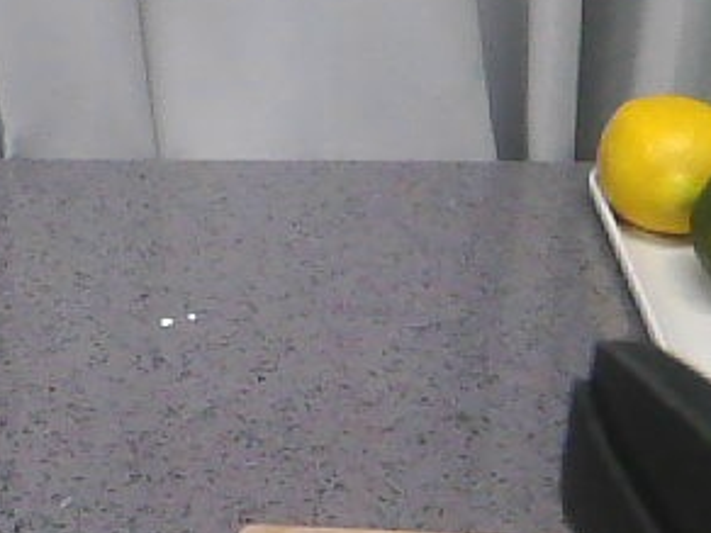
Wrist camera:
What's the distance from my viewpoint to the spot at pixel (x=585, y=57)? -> 0.682 m
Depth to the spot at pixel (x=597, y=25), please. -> 0.674 m
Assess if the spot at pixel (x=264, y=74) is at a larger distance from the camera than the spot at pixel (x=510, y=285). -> yep
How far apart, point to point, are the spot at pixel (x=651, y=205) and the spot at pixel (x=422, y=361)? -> 0.150 m
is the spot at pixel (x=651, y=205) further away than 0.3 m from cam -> yep
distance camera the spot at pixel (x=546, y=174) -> 0.659 m
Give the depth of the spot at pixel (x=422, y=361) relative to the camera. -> 0.489 m
